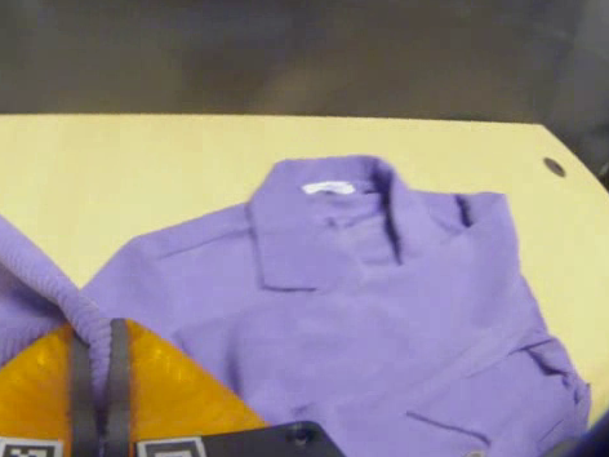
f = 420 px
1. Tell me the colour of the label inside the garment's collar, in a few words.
White
2. Please tell me the depth of the point at (99,194) as seen from the camera. (Unit: cm) Reply in plain English.
Roughly 34.0 centimetres from the viewpoint.
3. How much distance separates the camera from the purple shirt at (370,324)? (Unit: cm) Reply in plain English.
Roughly 30.7 centimetres from the viewpoint.
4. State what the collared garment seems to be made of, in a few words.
Woven fabric
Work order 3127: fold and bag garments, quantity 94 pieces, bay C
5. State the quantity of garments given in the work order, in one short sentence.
The work order lists 94 pieces.
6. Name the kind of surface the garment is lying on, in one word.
Table
7. I'd like the distance from the camera to the point at (240,65). (Unit: cm) Reply in plain English.
The depth is 47.1 centimetres.
